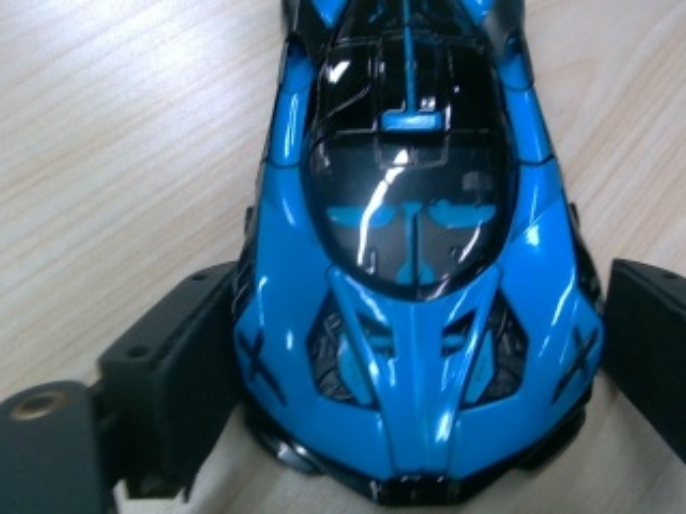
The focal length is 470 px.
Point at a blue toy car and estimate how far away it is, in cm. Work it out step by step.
Position in the image: (419, 330)
Opposite edges: (243, 251), (586, 251)
Apparent size = 586 - 243 = 343 px
Physical size ≈ 5.9 cm
Distance = focal length * physical size / apparent size = 470 * 5.9 / 343 = 8.1 cm
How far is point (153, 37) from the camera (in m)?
0.16
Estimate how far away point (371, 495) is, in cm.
7.2
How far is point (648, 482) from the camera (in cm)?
9.0
